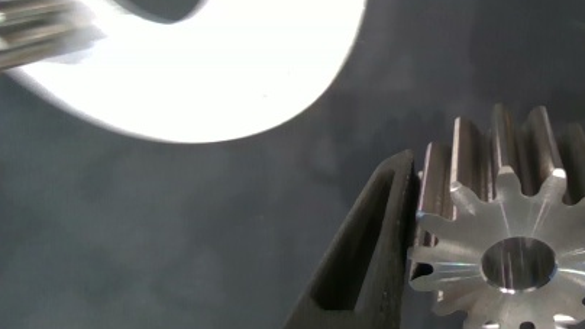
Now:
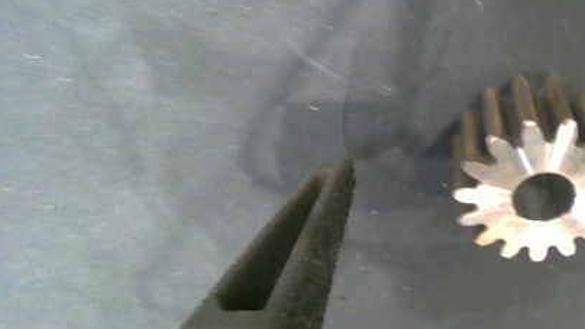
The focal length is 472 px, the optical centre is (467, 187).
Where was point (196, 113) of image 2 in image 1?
hidden
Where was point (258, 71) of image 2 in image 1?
hidden
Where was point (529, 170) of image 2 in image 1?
moved
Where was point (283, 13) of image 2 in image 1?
hidden
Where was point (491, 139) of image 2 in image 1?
moved
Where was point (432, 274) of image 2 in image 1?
out of view
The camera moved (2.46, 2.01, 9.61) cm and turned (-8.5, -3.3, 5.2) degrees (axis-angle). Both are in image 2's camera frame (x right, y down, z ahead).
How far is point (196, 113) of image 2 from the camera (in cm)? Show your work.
Match in image 1: hidden, so can't triangulate
Depth by eye ≈ 12.5 cm
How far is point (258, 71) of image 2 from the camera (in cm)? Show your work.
Match in image 1: hidden, so can't triangulate
Depth by eye ≈ 11.8 cm
